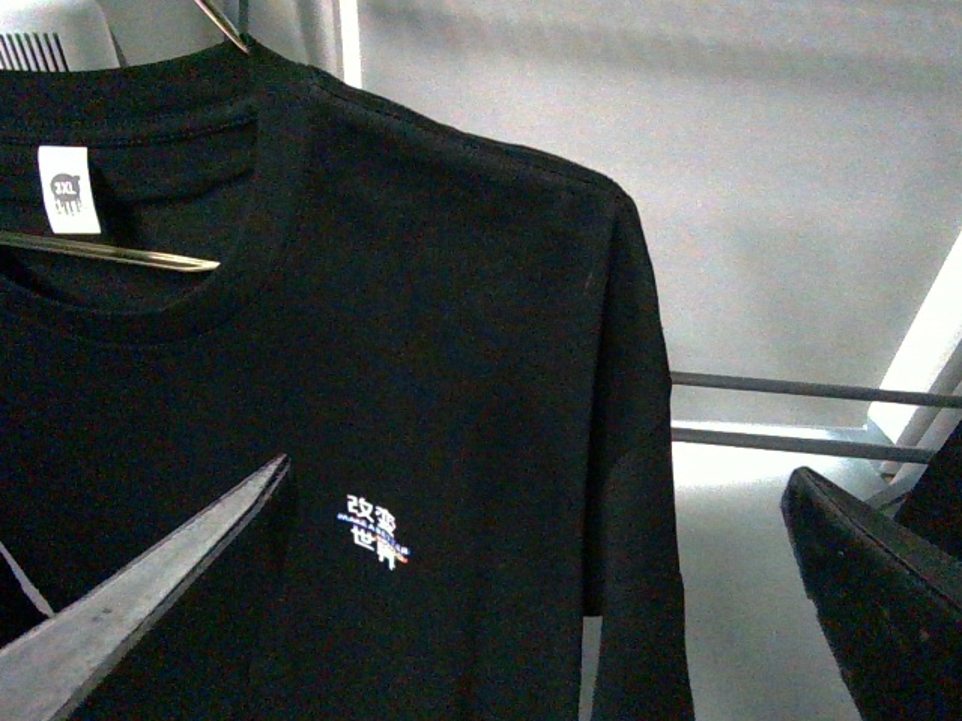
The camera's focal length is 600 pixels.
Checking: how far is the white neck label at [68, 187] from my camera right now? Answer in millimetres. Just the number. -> 242
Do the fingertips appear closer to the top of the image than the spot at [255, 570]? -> yes
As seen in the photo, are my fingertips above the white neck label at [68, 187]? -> no
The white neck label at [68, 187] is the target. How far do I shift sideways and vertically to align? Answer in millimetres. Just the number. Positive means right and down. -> [-178, -10]
